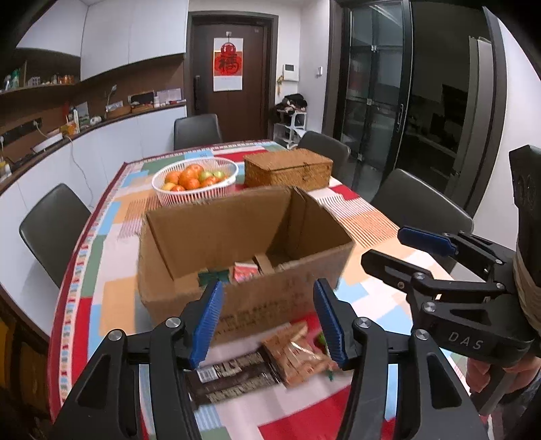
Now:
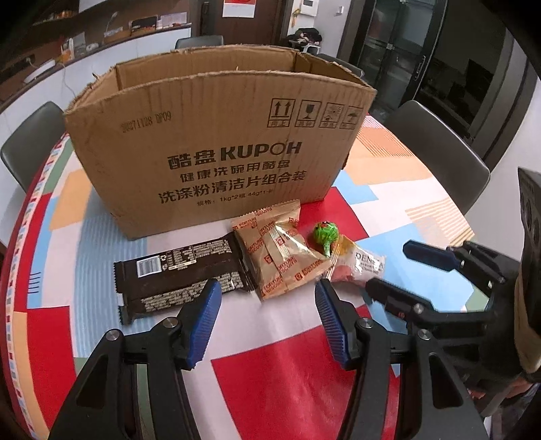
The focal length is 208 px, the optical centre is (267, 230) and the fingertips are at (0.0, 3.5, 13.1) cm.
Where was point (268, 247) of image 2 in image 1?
[288, 357]
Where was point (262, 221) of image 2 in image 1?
[282, 339]
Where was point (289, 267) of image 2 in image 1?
[303, 367]
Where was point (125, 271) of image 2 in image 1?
[190, 378]
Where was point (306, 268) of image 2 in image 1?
[314, 365]
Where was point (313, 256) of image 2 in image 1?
[319, 358]
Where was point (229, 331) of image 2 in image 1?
[267, 408]
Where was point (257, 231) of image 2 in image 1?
[279, 347]
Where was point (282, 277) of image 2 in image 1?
[299, 372]
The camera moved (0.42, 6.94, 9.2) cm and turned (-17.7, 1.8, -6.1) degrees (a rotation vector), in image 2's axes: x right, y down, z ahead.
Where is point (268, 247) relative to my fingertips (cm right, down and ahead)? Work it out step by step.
In image 1: (288, 357)
Lens distortion: too large to triangulate
Depth by eye ≈ 16.7 cm
Right of the camera = (x − centre x) × depth / focal length = (268 − 267) × 16.7 / 208 = 0.1 cm
Down from the camera = (y − centre y) × depth / focal length = (247 − 230) × 16.7 / 208 = 1.4 cm
Offset = (right, down, depth) − fingertips = (0.1, 1.4, 16.7) − (0.0, 3.5, 13.1) = (0.1, -2.1, 3.6) cm
Is that point where the fingertips would close? no
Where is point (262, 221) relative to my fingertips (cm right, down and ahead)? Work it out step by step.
In image 1: (282, 339)
Lens distortion: too large to triangulate
Depth by eye ≈ 18.1 cm
Right of the camera = (x − centre x) × depth / focal length = (262 − 267) × 18.1 / 208 = -0.4 cm
Down from the camera = (y − centre y) × depth / focal length = (221 − 230) × 18.1 / 208 = -0.8 cm
Offset = (right, down, depth) − fingertips = (-0.4, -0.8, 18.1) − (0.0, 3.5, 13.1) = (-0.4, -4.3, 5.0) cm
Is that point where the fingertips would close? no
